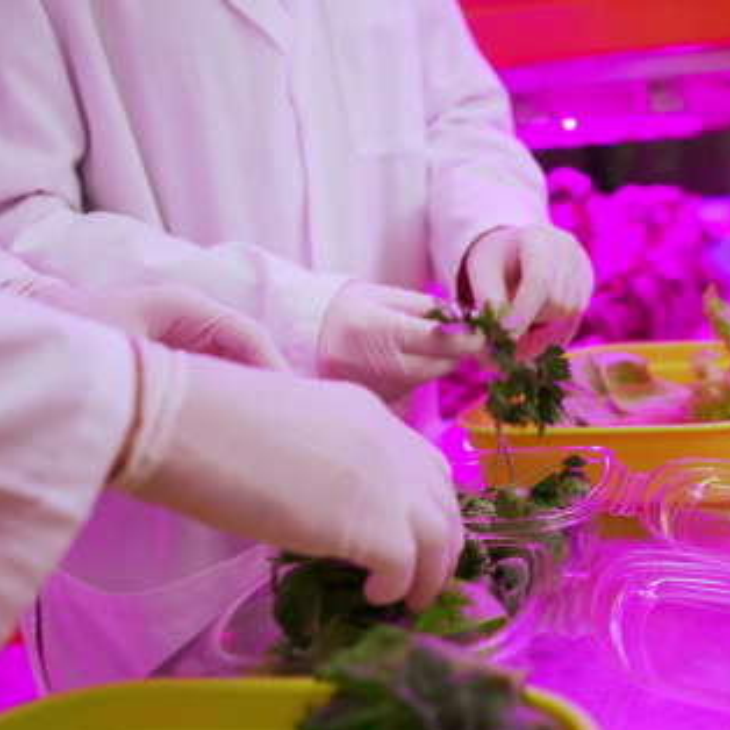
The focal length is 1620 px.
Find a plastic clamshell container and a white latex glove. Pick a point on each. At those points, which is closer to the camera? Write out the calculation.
Plastic clamshell container: pixel (726, 510), depth ≈ 101.3 cm
White latex glove: pixel (294, 468), depth ≈ 72.4 cm
Depths: 72.4 < 101.3
Closer to the camera: white latex glove
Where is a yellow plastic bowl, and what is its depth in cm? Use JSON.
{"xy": [661, 440], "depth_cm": 110.6}
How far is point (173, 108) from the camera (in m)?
1.168
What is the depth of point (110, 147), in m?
1.149
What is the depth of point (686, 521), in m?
0.998
